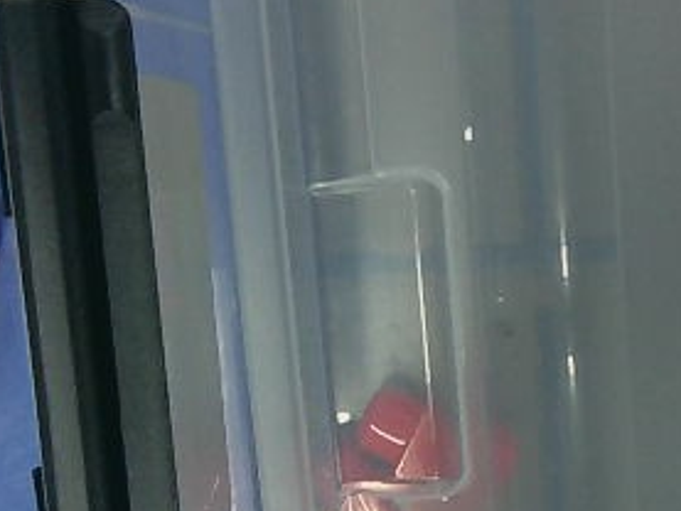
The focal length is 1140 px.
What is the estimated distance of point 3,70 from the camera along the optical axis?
0.295 m

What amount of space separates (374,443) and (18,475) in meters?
0.151

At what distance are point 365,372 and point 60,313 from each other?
0.184 meters

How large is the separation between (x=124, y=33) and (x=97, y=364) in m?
0.085

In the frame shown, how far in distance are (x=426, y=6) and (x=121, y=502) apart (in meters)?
0.234

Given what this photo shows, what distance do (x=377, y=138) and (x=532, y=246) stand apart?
7.5 cm

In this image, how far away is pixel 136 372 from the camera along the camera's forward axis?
1.002 feet

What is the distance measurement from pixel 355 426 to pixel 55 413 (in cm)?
17.4

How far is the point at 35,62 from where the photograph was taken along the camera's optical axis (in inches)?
11.55

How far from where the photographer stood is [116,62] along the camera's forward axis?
301mm

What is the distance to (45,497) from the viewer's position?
307mm

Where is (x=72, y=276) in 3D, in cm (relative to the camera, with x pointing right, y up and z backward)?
(-6.7, -0.6, -29.7)

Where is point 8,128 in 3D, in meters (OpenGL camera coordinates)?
(-0.082, 0.031, -0.296)

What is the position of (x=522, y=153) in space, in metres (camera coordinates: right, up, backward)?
(0.072, 0.040, -0.447)

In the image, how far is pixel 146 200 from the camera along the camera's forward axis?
1.003 feet

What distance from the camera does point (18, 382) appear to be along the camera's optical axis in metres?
0.481

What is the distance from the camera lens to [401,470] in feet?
1.470

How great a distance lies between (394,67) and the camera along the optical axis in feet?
1.481
